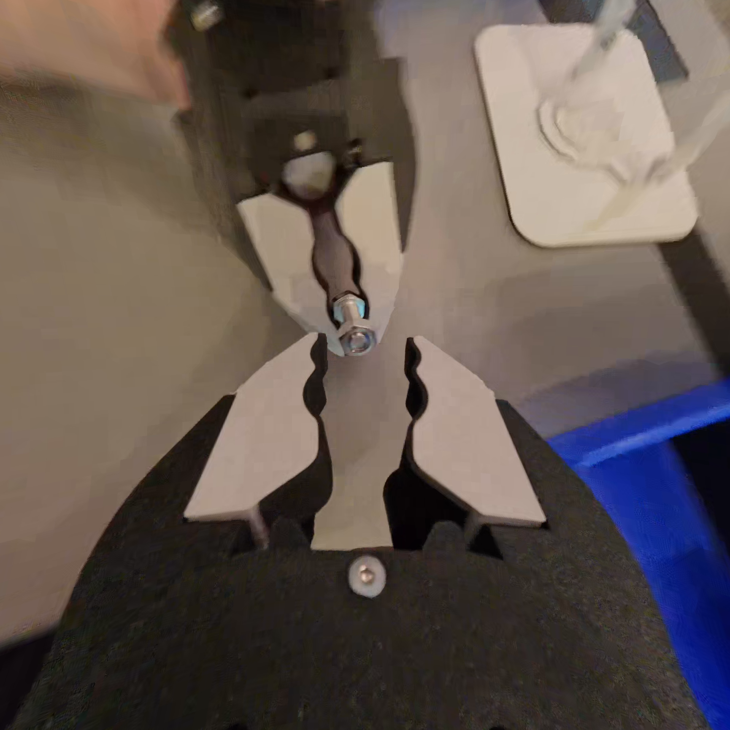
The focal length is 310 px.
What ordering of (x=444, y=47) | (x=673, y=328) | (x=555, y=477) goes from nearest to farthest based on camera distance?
1. (x=555, y=477)
2. (x=673, y=328)
3. (x=444, y=47)

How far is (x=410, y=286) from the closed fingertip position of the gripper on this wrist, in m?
0.12

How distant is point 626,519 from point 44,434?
0.40 m

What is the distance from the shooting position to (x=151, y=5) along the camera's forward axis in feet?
0.45

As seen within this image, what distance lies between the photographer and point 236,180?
125 millimetres

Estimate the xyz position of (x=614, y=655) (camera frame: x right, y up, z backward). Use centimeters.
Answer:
(3.4, -4.0, -4.2)

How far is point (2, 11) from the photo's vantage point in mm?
166

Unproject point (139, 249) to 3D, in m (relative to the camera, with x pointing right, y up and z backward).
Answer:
(-0.169, 0.087, -0.229)

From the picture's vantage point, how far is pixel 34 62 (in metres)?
0.19

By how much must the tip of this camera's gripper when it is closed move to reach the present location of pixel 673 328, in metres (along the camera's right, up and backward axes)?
(0.249, 0.019, -0.105)

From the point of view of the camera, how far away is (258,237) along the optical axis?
137 mm

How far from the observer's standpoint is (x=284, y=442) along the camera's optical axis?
7.6 centimetres

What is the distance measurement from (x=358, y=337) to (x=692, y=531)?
27.5 cm

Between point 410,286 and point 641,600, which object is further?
point 410,286

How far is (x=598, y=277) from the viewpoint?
25.2cm

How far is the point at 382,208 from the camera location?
0.14 metres

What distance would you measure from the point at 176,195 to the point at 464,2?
331 mm

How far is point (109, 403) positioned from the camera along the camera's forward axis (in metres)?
0.21

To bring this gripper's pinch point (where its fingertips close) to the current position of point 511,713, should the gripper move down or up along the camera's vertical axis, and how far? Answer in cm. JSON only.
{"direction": "down", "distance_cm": 5.3}

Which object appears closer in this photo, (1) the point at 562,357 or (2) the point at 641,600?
(2) the point at 641,600

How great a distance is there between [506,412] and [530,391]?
0.17m

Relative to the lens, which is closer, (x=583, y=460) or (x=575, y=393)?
(x=583, y=460)

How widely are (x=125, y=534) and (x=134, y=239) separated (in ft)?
0.82

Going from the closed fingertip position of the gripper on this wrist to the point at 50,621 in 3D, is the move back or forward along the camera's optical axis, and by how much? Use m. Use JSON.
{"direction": "forward", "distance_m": 0.043}

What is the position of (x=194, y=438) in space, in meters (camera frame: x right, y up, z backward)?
(-0.043, -0.019, -0.077)

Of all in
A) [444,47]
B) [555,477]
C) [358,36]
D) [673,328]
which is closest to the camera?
[555,477]

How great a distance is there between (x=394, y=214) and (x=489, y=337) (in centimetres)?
13.4
